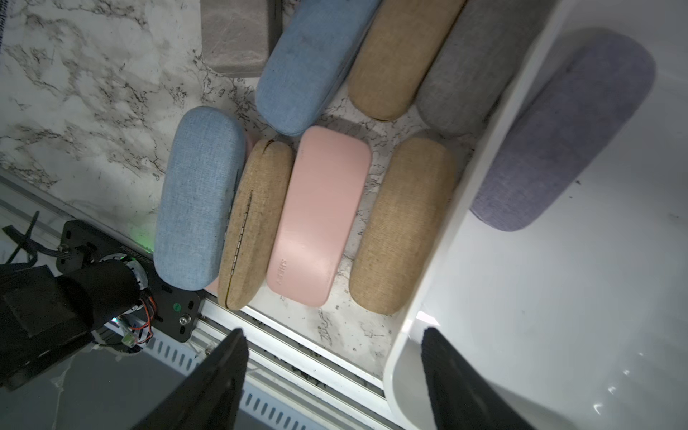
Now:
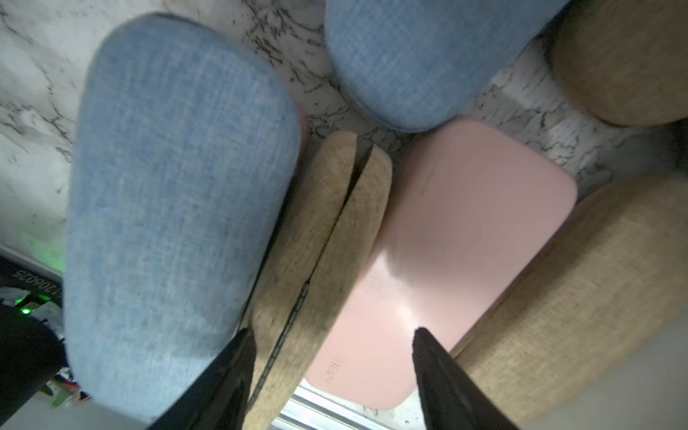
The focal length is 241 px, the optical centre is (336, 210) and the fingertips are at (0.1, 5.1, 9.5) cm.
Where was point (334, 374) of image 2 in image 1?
[283, 276]
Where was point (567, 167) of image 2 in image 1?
[387, 146]
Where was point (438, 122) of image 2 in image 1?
[302, 129]
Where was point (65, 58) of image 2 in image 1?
[163, 133]
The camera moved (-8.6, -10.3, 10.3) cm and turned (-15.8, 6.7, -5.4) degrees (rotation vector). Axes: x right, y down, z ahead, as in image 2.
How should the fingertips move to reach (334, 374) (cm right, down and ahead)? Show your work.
Same point in image 1: (283, 276)
Lens distortion: small
With the camera's turn undone = (283, 276) rotated by (15.8, -6.7, 5.4) degrees = (252, 202)
Disparity in y = 202 - 374 = -172 px
Pixels from centre = 202 - 210 = -8 px
Depth = (focal length * move down - pixels from centre * move ahead) / disparity = (241 * (-10.3) - (-8) * 10.3) / (-172) = (-2482.3 - (-82.4)) / (-172) = -2399.9 / (-172) = 14.0 cm
Right of the camera ~ -0.1 cm
Down from the camera ~ 8.9 cm
Offset = (right, down, depth) - fingertips = (-0.1, 8.9, 14.0) - (0.1, 5.1, 9.5) = (-0.2, 3.8, 4.5) cm
Would the fingertips close on that exact spot? no
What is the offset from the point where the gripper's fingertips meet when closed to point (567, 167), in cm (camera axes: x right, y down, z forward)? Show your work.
Same point in image 1: (387, 146)
Lens distortion: small
With the camera's turn undone = (387, 146) rotated by (15.8, -6.7, 5.4) degrees = (372, 74)
Disparity in x = 372 - 567 = -195 px
Pixels from centre = 372 - 336 = 36 px
Depth = (focal length * move right - pixels from centre * move ahead) / disparity = (241 * (-8.6) - 36 * 10.3) / (-195) = (-2072.6 - 370.8) / (-195) = -2443.4 / (-195) = 12.5 cm
Right of the camera ~ 12.0 cm
Down from the camera ~ -2.0 cm
Offset = (right, down, depth) - fingertips = (12.0, -2.0, 12.5) - (0.1, 5.1, 9.5) = (11.9, -7.1, 3.0) cm
Would the fingertips close on that exact spot? no
